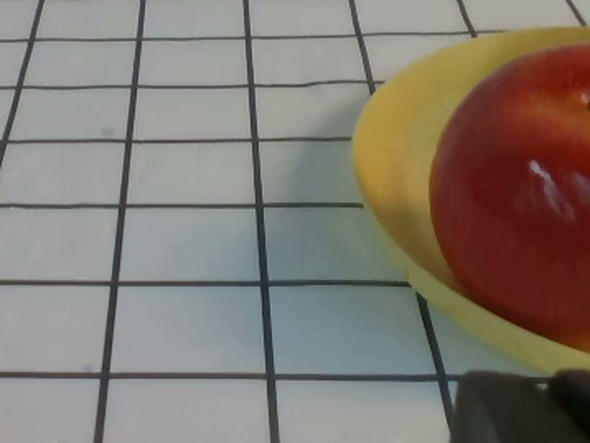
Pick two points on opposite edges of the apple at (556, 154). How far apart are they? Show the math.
Actual size ≈ 7.8 cm
Opposite edges: (556, 48), (556, 338)
Size in pixels = 338 − 48 = 290 px
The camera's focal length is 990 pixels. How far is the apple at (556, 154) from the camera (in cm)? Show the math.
Depth = focal length × actual size / size in pixels = 990 × 7.8 / 290 = 26.6 cm
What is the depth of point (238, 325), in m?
0.304
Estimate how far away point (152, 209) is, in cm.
34.9
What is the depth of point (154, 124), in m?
0.391
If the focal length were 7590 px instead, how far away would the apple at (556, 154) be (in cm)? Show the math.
Depth = focal length × actual size / size in pixels = 7590 × 7.8 / 290 = 204.1 cm
